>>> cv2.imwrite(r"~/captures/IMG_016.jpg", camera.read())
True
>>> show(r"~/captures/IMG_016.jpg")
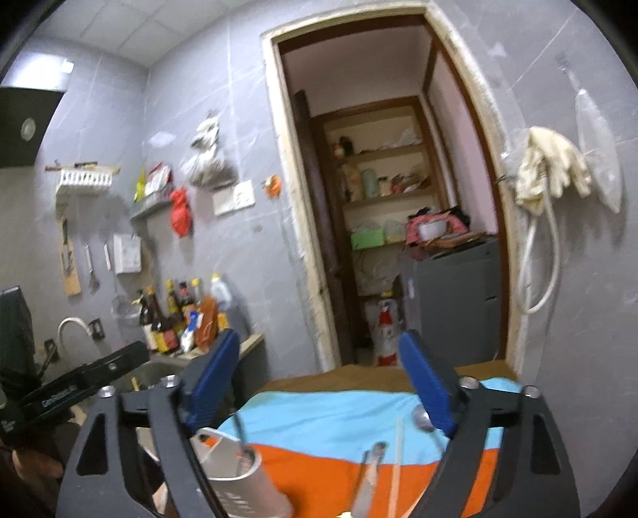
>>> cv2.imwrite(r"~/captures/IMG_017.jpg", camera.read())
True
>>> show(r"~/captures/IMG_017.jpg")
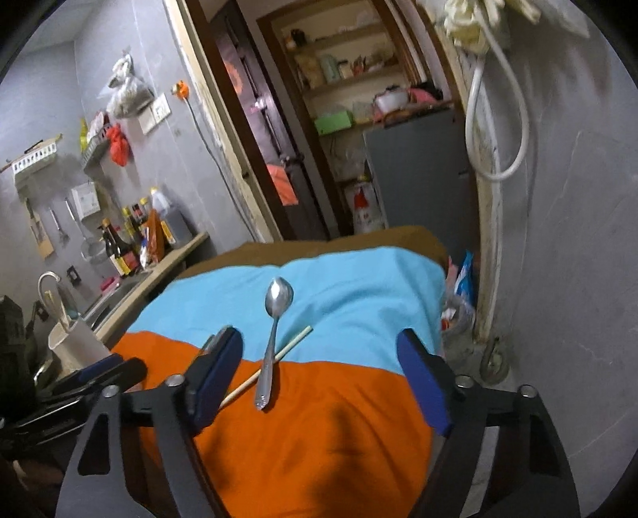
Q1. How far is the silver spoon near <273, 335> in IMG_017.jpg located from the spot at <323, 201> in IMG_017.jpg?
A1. Straight line: 1.663 meters.

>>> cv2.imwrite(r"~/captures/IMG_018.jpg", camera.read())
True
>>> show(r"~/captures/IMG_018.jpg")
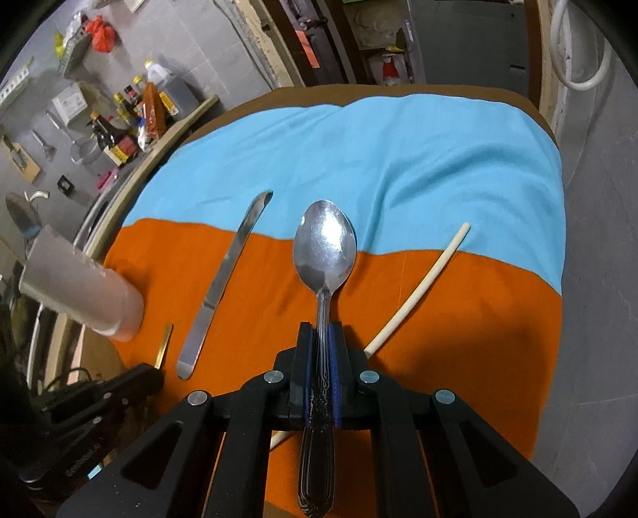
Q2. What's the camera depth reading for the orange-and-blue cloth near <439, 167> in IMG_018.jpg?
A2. It's 0.138 meters away.

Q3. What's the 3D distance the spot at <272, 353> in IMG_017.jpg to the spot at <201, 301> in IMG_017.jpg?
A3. They're about 0.190 meters apart.

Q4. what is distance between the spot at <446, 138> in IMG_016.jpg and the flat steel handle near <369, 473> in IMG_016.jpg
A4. Roughly 1.957 meters.

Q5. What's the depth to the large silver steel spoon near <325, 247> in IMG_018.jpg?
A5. 0.143 meters.

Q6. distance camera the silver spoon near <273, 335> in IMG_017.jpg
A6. Maybe 0.251 meters.

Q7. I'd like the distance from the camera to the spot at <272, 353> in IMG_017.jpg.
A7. 0.229 meters.

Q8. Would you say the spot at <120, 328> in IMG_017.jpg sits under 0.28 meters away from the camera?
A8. No

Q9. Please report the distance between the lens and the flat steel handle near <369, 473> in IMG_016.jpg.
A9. About 0.239 meters.

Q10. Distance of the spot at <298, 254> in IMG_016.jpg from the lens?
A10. Estimated at 0.800 meters.

